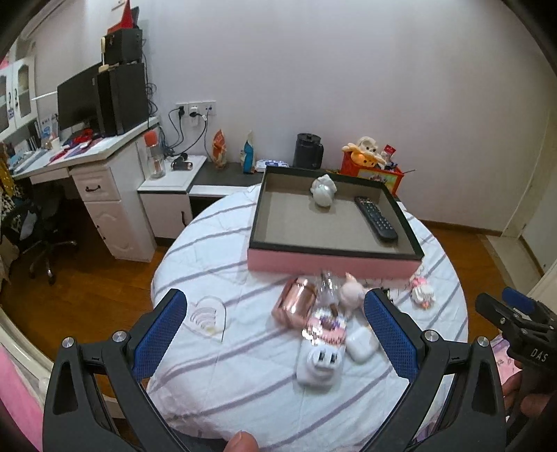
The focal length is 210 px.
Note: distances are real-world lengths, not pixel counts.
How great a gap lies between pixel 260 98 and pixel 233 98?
0.510ft

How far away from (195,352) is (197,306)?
66 mm

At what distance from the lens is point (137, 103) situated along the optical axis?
839mm

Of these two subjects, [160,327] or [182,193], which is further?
[182,193]

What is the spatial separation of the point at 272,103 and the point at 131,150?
31.06 inches

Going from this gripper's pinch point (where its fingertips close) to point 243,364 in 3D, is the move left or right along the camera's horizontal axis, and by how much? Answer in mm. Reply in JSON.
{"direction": "left", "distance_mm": 35}

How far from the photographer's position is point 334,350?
0.192 meters

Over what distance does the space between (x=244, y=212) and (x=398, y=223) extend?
310 millimetres

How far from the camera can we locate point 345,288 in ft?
0.893

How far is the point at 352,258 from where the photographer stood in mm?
291

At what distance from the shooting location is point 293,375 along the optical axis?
20.7cm

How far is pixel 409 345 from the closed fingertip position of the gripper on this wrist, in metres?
0.088

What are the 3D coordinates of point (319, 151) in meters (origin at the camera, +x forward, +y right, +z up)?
(1.073, 0.243, 0.410)

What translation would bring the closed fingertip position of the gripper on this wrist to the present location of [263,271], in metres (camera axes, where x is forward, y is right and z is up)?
(0.189, -0.014, -0.030)

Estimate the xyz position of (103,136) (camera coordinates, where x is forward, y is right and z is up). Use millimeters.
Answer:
(776, -885, 479)

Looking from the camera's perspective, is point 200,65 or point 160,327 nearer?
point 160,327

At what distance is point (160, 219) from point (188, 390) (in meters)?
1.098

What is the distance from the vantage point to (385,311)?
0.277 ft

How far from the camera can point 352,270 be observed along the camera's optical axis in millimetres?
307

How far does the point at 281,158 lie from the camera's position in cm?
126.1

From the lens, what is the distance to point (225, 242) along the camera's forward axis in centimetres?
35.7

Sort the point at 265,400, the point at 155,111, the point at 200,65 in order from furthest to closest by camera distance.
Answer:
the point at 155,111 > the point at 200,65 > the point at 265,400

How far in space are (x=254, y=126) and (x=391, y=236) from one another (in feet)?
3.378

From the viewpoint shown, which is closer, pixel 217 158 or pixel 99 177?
pixel 99 177

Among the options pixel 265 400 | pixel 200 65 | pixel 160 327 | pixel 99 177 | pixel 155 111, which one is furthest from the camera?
pixel 155 111

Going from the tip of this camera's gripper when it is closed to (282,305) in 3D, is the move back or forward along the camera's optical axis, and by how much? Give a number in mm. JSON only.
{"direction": "forward", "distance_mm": 113}

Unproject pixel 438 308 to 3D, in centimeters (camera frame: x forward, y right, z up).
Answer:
(26.9, 28.4, -13.8)
